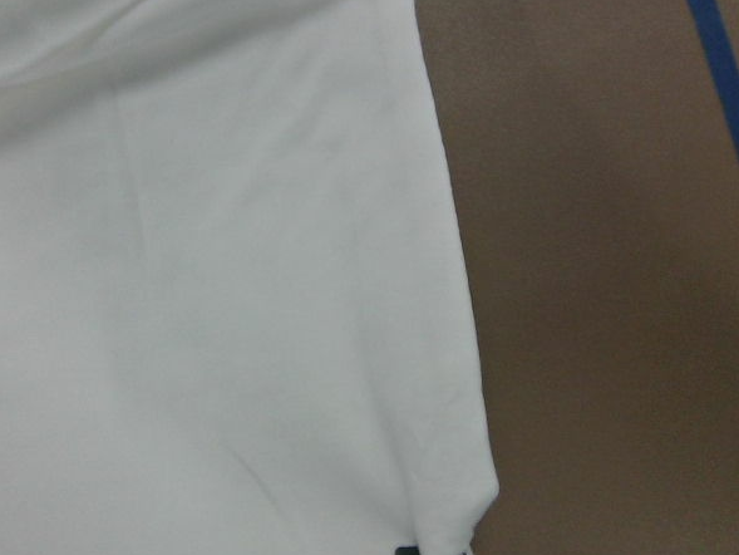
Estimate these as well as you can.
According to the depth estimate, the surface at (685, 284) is nine inches from the camera.
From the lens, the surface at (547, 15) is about nine inches away.
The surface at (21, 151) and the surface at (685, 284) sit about eleven inches from each other.
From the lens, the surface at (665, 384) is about nine inches away.
